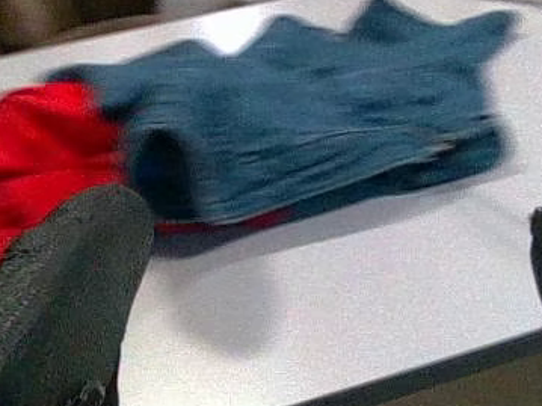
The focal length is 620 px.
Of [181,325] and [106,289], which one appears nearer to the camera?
[106,289]

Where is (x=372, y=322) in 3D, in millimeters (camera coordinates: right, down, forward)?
(47, 55, 286)

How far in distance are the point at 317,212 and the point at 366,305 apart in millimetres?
86

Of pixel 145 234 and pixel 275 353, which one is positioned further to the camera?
pixel 275 353

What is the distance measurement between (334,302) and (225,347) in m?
0.056

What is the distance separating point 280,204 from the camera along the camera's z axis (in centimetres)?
34.5

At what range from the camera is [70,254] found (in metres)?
0.075

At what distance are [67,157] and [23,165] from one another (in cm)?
2.8

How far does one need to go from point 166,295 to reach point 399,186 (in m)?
0.154

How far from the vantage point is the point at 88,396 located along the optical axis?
7.7cm

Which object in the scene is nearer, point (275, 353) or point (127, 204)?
point (127, 204)

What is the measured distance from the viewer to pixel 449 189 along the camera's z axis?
1.218ft

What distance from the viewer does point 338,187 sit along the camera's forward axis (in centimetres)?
38.6

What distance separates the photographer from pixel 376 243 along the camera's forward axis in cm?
33.5

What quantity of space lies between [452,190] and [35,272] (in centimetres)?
32.8

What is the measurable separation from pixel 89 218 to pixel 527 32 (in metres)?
0.615

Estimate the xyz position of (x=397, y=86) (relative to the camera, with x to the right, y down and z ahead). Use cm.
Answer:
(10.2, -9.3, 48.7)

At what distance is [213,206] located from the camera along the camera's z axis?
0.334 meters

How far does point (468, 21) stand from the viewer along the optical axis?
61.1 cm

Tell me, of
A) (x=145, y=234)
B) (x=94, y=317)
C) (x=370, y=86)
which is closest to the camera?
(x=94, y=317)

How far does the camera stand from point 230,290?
322mm

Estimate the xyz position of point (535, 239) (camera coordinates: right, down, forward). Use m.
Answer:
(0.042, 0.006, 0.096)

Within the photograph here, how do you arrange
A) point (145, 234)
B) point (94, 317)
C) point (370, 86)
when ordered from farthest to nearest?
1. point (370, 86)
2. point (145, 234)
3. point (94, 317)
